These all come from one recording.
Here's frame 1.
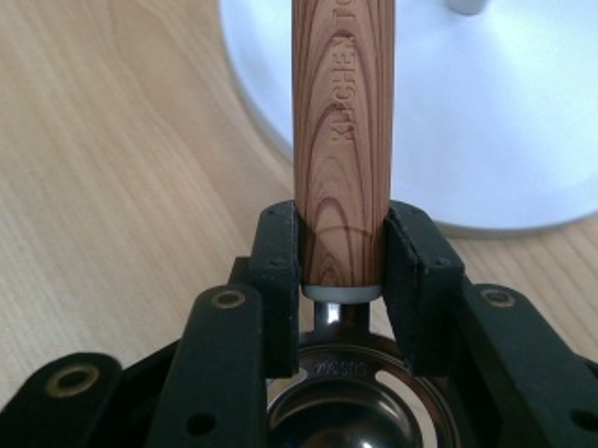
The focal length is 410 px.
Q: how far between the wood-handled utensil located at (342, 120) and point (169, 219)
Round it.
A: roughly 3 in
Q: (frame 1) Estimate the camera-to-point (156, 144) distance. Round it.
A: Roughly 6 in from the viewpoint.
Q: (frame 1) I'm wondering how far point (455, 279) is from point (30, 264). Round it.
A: Approximately 6 in.
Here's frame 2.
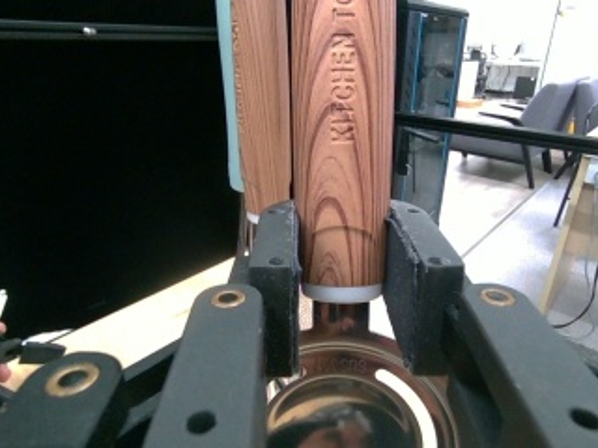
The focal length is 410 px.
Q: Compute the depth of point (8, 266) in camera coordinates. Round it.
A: Around 41 in.
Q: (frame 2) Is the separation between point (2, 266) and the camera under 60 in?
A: Yes.
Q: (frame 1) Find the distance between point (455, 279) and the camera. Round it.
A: Maybe 3 in.
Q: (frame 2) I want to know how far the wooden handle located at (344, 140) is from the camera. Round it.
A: It's 4 in away.
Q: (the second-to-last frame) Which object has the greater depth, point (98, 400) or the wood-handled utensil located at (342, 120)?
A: It's the wood-handled utensil located at (342, 120).
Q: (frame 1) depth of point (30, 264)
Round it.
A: The depth is 6 in.
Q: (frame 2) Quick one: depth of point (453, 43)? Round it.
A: Its depth is about 67 in.
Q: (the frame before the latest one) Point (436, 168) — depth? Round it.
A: It's 6 in away.
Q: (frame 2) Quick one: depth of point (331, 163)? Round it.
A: Maybe 4 in.
